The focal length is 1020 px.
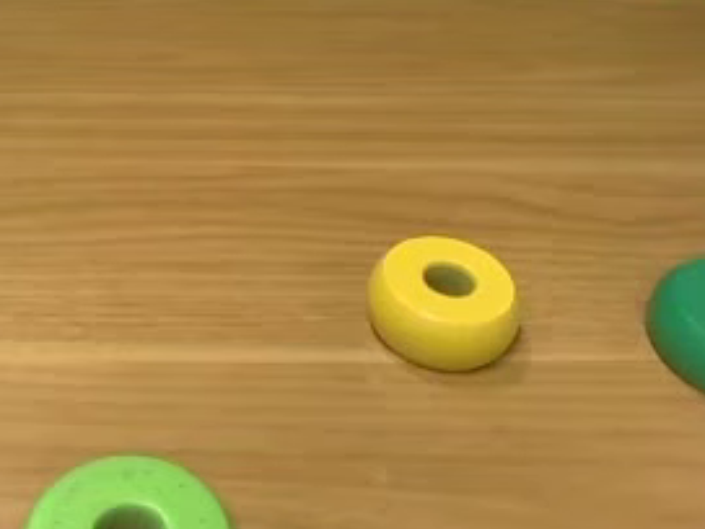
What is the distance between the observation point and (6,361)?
30.3 cm

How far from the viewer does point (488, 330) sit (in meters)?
0.32

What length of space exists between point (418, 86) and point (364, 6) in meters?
0.09

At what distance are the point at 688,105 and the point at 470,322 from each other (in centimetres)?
23.4

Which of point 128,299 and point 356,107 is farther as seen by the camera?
point 356,107

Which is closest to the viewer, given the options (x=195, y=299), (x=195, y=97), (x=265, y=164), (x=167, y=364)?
(x=167, y=364)

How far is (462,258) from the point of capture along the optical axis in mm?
343

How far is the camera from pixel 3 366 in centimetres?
30.0

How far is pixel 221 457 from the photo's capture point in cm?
28.9

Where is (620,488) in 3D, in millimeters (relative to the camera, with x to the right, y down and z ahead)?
(74, 62, 305)

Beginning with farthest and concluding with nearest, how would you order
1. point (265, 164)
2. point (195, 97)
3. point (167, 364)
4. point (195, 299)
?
point (195, 97) > point (265, 164) > point (195, 299) > point (167, 364)

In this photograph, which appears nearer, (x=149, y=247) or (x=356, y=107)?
(x=149, y=247)

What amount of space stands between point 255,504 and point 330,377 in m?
0.05

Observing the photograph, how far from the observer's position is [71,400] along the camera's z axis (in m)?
0.29

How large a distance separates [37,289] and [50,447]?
6.7 centimetres

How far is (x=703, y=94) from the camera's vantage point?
506 millimetres

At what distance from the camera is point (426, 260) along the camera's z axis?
0.34 m

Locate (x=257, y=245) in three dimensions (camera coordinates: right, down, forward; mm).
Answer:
(-34, -7, 364)

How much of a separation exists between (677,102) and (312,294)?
241 mm

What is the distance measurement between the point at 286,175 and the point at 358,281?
67 mm

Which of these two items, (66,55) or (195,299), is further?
(66,55)

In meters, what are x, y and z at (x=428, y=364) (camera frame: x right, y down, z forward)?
(0.023, 0.030, 0.325)

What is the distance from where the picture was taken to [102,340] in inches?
12.44
